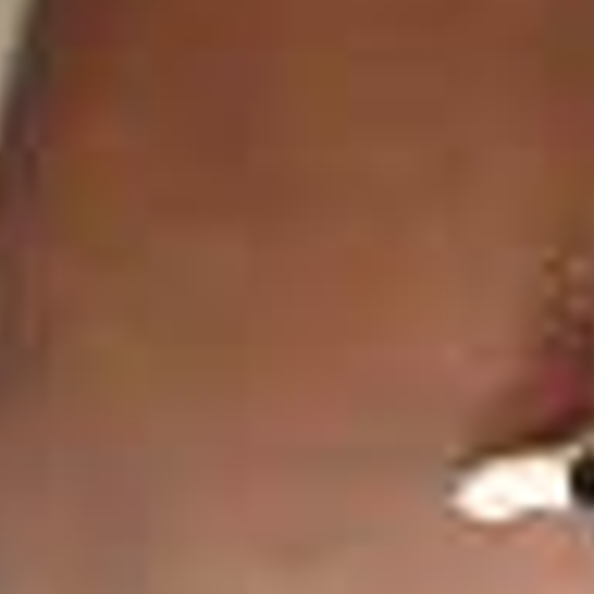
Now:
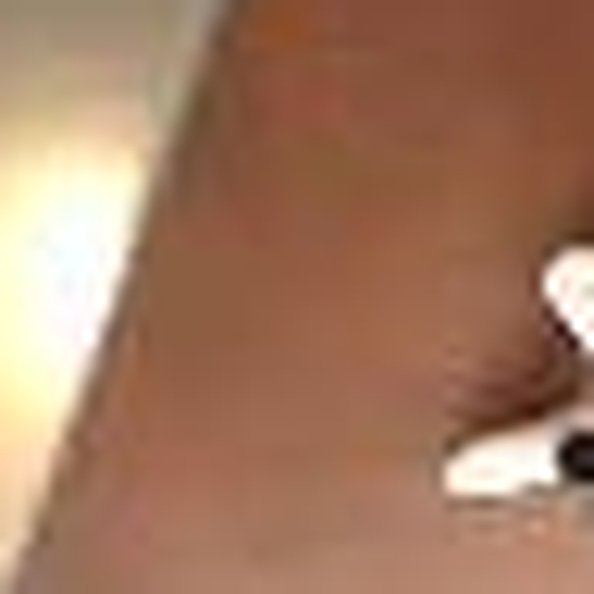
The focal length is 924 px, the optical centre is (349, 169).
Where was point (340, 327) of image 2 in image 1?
[359, 343]
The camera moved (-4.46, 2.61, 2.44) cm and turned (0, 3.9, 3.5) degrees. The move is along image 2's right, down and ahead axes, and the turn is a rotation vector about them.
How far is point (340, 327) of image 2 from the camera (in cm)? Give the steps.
Same point in image 1: (359, 343)
Lens distortion: small
Corrected for the turn = (359, 343) rotated by (0, -3.9, -3.5) degrees = (307, 344)
Shift in x = 307 - 340 = -33 px
Pixels from centre = 307 - 349 = -42 px
Depth = (focal length * move right - pixels from centre * move ahead) / shift = (924 * (-4.46) - (-42) * 2.44) / (-33) = (-4121.04 - (-102.48)) / (-33) = -4018.56 / (-33) = 121.8 cm
